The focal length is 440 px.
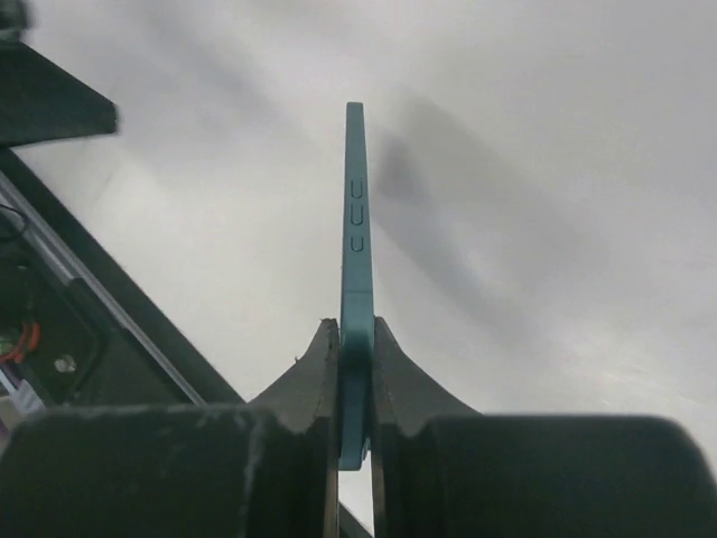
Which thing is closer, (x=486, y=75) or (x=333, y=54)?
(x=486, y=75)

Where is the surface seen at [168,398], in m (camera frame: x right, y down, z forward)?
(-0.139, 0.090, 0.315)

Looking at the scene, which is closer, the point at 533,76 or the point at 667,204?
the point at 667,204

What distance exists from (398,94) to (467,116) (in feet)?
0.147

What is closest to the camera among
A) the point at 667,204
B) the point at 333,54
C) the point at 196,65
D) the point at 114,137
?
the point at 667,204

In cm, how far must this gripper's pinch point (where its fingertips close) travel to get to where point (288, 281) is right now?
14.4

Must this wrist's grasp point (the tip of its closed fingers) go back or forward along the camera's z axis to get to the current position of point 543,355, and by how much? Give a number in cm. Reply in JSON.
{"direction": "forward", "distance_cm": 8.4}

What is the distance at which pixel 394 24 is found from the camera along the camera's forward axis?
10.39 inches

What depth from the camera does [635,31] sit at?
0.723 ft

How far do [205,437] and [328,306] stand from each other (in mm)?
244

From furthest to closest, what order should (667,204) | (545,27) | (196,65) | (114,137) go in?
(114,137) → (196,65) → (545,27) → (667,204)

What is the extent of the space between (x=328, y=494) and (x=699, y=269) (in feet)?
0.747

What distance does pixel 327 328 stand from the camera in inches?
5.10

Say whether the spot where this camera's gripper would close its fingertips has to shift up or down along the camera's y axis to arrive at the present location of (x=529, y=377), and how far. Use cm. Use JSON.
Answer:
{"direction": "down", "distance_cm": 3.8}

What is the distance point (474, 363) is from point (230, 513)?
0.230 metres

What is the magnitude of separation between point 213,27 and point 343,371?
11.93 inches

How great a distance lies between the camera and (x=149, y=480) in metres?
0.031

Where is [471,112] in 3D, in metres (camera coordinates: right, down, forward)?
(0.063, -0.092, 0.248)

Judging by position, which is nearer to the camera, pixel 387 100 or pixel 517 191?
pixel 517 191

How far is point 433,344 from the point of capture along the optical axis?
0.254 meters

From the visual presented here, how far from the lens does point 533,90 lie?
23.7cm

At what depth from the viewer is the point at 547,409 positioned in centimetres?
23.2

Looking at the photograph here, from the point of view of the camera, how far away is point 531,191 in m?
0.237

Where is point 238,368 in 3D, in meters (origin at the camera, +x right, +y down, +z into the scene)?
(-0.083, 0.064, 0.299)

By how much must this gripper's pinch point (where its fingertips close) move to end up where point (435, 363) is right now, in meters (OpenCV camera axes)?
(0.045, 0.034, 0.103)

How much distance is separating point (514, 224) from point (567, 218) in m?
0.027

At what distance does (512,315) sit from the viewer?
0.239 metres
